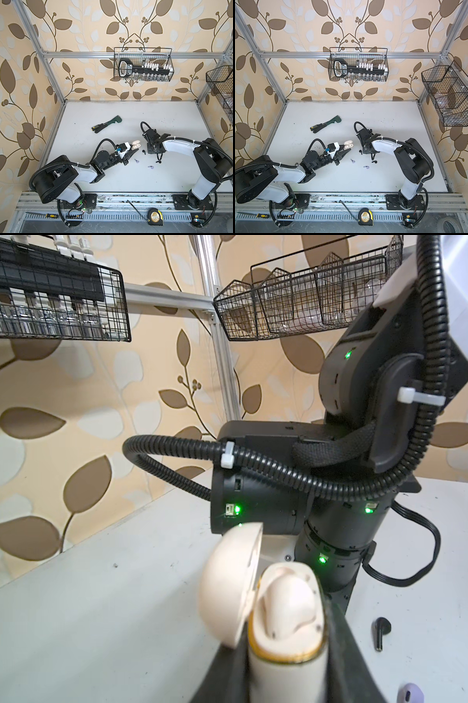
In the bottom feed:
The straight-line distance between the point at [39, 648] and the cream charging case at [286, 624] is 41.2 cm.
Measured point to point, the point at [338, 482] and the point at [277, 277] are 60.9 cm apart.
The camera is separated from the point at [330, 608] by 7.6 cm.
